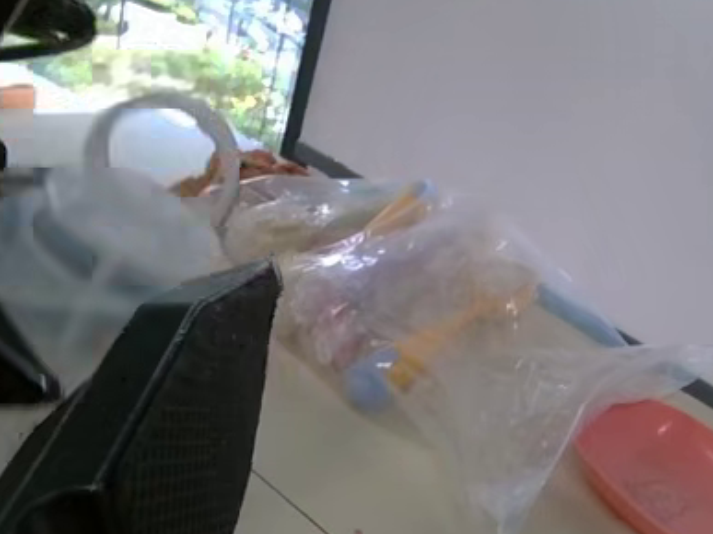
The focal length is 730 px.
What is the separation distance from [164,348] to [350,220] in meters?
0.56

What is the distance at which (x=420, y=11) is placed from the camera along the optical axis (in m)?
0.82

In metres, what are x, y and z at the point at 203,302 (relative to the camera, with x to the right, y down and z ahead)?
(-0.016, 0.004, 0.081)

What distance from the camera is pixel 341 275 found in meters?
0.57

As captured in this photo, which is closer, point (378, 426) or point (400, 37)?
point (378, 426)

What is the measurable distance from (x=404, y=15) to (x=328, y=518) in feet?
2.00

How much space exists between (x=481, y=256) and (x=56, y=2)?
1.533 feet

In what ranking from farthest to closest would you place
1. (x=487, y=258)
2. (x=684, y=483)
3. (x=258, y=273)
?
(x=487, y=258), (x=684, y=483), (x=258, y=273)

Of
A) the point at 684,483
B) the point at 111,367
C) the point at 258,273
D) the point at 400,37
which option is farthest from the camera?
the point at 400,37

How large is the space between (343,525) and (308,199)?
312 millimetres

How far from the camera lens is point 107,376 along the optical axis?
0.07 metres

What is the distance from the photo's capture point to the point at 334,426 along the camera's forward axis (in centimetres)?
49.2

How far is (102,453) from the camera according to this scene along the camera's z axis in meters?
0.06

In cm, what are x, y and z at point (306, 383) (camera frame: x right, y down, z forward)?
(-3.4, 8.3, 52.5)

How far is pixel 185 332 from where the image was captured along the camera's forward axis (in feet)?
0.25

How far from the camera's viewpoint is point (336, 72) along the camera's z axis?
3.007 feet

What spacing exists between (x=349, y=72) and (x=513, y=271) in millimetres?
398

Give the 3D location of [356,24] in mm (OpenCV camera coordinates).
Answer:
(1, -296, 886)

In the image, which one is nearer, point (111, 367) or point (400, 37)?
point (111, 367)

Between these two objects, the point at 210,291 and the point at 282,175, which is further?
the point at 282,175

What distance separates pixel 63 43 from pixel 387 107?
0.68 metres

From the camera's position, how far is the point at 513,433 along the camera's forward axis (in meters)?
0.49

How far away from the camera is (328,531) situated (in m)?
0.41
